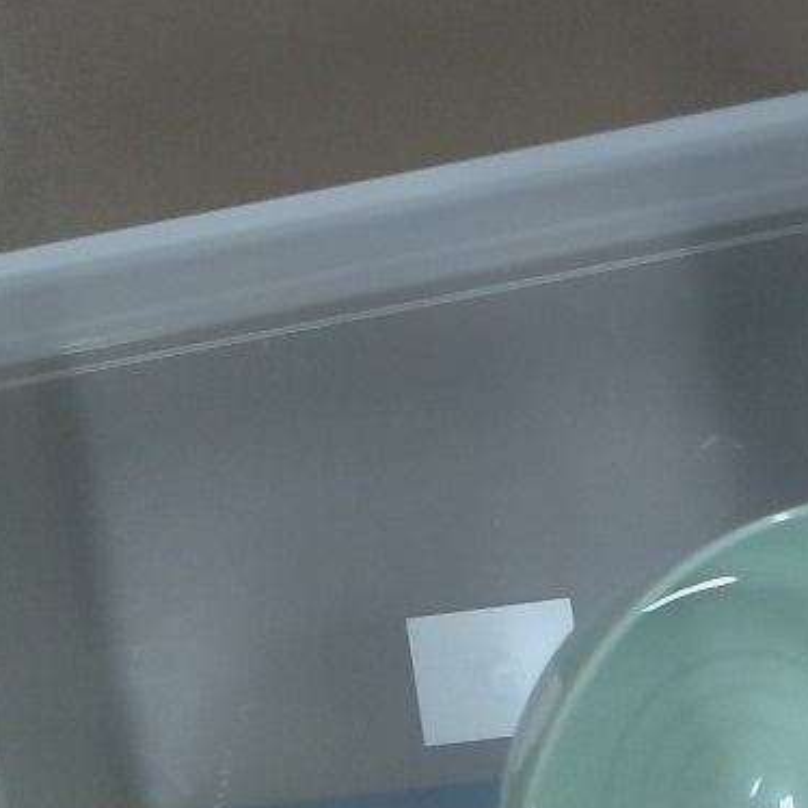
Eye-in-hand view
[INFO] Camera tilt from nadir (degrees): 6
